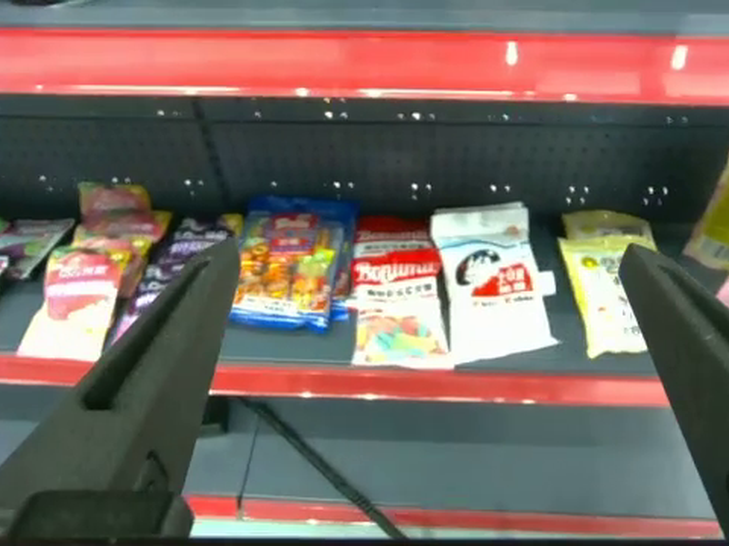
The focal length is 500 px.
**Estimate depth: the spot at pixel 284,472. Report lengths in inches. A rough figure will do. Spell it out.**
Thirty-six inches

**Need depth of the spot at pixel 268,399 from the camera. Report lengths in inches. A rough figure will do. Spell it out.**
Thirty-nine inches

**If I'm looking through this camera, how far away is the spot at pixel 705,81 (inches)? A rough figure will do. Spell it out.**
Twelve inches

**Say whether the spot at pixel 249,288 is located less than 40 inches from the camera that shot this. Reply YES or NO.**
YES

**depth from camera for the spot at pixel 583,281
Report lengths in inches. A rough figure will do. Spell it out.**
Twenty-six inches

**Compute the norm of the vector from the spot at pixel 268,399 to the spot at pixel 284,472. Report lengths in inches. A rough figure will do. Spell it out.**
Six inches

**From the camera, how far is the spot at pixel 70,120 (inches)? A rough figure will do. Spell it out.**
Twenty-nine inches

